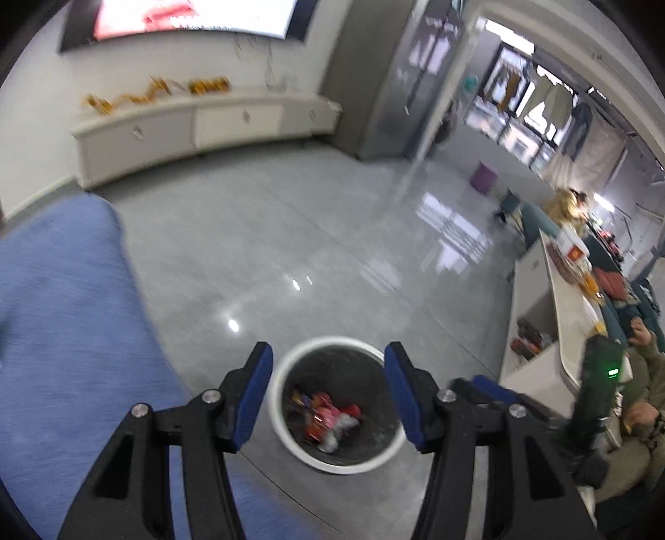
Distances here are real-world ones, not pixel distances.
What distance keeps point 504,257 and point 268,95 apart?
6.724 ft

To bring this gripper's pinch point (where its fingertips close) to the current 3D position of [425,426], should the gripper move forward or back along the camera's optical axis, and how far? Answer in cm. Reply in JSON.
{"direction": "back", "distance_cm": 5.9}

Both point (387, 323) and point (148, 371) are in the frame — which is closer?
point (148, 371)

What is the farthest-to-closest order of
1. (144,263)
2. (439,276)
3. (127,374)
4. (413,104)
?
(413,104)
(439,276)
(144,263)
(127,374)

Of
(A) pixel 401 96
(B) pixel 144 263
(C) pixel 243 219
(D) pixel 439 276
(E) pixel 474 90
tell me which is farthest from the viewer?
(E) pixel 474 90

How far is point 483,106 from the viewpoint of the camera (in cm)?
262.4

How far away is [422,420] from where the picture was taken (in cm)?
7.4

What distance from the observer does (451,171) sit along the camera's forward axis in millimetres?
2990

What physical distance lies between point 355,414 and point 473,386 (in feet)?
1.298

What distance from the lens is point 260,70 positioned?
122.5 cm

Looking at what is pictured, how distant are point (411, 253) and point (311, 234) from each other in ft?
1.682

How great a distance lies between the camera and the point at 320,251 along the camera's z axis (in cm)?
101.7

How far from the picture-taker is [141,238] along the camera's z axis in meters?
0.776

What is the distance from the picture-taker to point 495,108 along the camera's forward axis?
2.504 metres

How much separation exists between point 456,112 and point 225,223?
3.188m

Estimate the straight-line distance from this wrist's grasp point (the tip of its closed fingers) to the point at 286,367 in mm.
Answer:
290

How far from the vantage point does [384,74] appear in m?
1.352

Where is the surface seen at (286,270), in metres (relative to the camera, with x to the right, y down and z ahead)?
(-0.150, -0.033, 0.896)

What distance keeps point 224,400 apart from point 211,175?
138.5 cm

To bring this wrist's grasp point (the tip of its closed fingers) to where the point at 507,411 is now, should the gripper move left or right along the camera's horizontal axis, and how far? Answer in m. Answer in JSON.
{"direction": "right", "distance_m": 0.063}

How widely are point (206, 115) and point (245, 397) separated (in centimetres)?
140.7

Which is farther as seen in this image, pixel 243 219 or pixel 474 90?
pixel 474 90

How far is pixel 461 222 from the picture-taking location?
177.8 cm

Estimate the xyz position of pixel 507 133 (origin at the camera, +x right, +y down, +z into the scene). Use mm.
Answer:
(2672, -2188, 2643)

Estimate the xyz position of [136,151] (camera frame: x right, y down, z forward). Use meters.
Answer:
(-0.897, -0.598, 0.827)

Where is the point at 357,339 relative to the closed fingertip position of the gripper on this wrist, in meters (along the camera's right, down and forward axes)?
(0.091, 0.154, 0.663)
